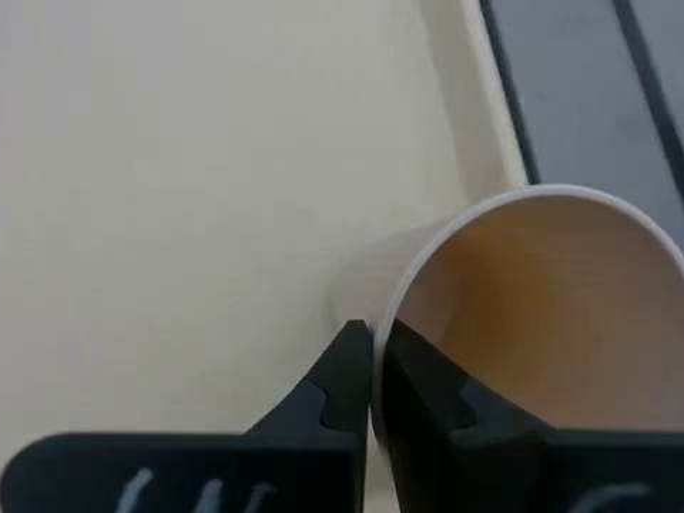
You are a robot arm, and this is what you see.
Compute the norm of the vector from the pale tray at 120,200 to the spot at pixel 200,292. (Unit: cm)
Approx. 5.0 cm
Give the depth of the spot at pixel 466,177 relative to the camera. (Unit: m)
Approx. 0.201 m
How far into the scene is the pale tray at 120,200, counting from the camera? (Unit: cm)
Approx. 18.0 cm
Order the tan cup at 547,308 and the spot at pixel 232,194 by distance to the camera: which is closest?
The tan cup at 547,308
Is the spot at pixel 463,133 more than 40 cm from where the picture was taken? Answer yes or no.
No
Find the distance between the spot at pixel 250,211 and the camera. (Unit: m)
Approx. 0.186 m
